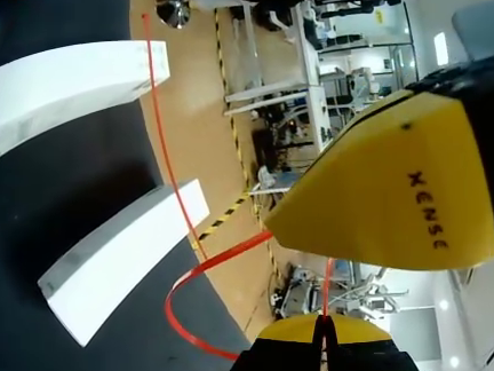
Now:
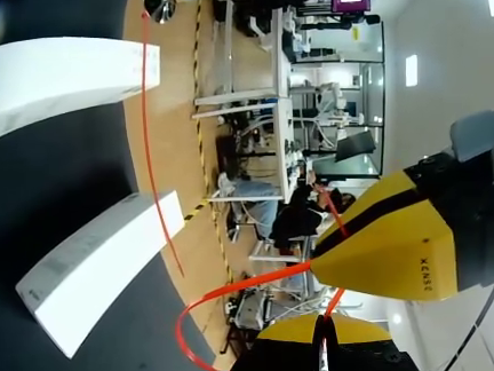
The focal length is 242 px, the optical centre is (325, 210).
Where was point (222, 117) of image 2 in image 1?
[255, 111]
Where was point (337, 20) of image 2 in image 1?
[358, 4]
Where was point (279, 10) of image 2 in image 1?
[298, 3]
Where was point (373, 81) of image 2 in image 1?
[405, 64]
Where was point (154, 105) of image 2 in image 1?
[183, 106]
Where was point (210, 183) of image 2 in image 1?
[250, 177]
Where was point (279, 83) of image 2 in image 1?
[308, 71]
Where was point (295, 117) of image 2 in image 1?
[330, 105]
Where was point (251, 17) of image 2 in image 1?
[270, 12]
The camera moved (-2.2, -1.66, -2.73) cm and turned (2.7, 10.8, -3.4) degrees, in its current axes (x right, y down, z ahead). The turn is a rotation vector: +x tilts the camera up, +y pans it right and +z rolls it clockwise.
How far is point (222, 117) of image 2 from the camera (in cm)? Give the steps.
Match in image 1: (255, 111)
Lens distortion: too large to triangulate
Estimated depth ≈ 210.6 cm
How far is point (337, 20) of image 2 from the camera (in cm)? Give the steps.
Match in image 1: (358, 4)
Lens distortion: too large to triangulate
Estimated depth ≈ 231.8 cm
